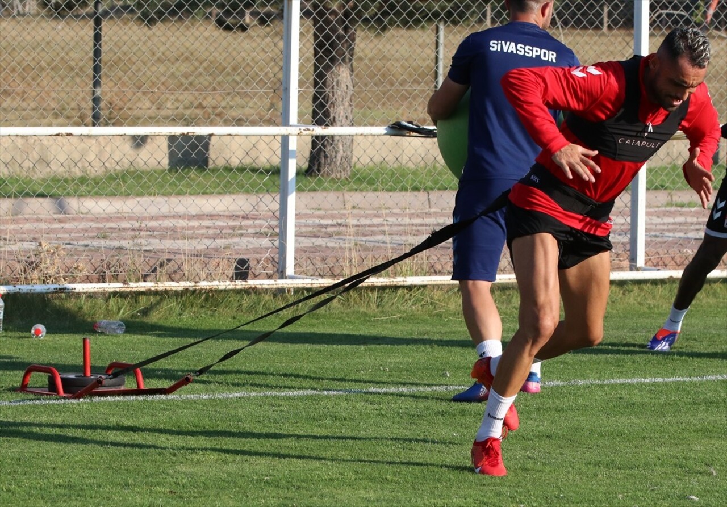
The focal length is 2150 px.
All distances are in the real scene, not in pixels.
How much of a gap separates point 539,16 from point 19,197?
2073 centimetres

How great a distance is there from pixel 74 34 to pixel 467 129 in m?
33.9

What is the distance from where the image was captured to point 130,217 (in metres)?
32.2

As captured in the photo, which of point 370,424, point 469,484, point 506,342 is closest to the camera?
point 469,484

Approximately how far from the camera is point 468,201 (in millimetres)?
11359

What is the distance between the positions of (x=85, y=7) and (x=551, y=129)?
87.5 feet

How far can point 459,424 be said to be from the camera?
1089 centimetres

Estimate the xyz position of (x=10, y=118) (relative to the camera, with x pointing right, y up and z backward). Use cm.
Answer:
(-682, 261, -4153)

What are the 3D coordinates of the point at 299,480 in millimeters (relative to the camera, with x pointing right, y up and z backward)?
(-262, -930, -8797)

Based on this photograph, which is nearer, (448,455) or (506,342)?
(448,455)

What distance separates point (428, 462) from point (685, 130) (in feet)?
6.18

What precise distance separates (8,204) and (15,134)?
15.2 m

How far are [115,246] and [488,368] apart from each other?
590 inches

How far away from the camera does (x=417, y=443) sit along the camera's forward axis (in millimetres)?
10094

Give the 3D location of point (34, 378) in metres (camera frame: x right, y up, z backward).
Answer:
(-2.00, -0.76, -13.05)

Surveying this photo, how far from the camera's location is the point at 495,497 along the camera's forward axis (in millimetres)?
8352

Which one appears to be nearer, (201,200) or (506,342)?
(506,342)

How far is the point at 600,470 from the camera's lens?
9180mm

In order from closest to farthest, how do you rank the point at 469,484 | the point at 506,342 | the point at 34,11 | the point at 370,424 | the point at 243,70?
the point at 469,484
the point at 370,424
the point at 506,342
the point at 34,11
the point at 243,70

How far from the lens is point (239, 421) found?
10953 millimetres

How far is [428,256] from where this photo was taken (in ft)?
72.0

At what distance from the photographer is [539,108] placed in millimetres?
8445

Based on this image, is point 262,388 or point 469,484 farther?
point 262,388
